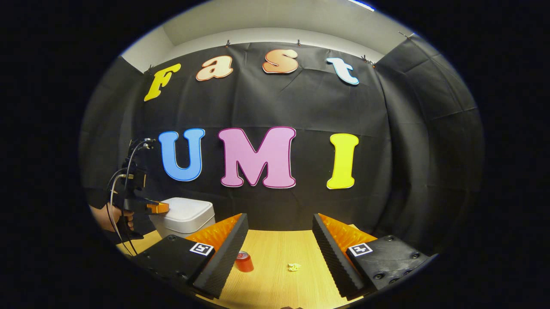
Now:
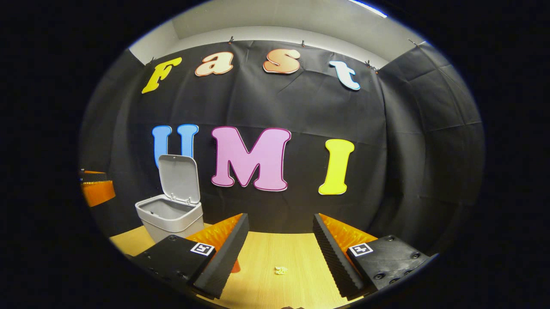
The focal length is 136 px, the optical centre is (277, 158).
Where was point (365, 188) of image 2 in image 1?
[372, 181]
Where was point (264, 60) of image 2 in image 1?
[262, 62]
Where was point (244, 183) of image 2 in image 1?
[253, 183]
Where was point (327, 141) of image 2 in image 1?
[332, 136]
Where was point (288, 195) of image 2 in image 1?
[298, 191]
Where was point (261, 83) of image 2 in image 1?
[262, 84]
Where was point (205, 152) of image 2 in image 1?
[213, 155]
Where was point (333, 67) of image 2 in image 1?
[331, 63]
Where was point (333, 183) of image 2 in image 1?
[340, 177]
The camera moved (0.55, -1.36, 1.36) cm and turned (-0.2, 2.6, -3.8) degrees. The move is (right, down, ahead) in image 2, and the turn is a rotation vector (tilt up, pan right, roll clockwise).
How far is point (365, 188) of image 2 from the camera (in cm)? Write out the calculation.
In image 1: (372, 181)
Lens distortion: too large to triangulate
Depth by eye ~ 67.8 cm
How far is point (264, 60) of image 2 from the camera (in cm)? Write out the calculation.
In image 1: (262, 62)
Lens distortion: too large to triangulate
Depth by eye ~ 63.6 cm
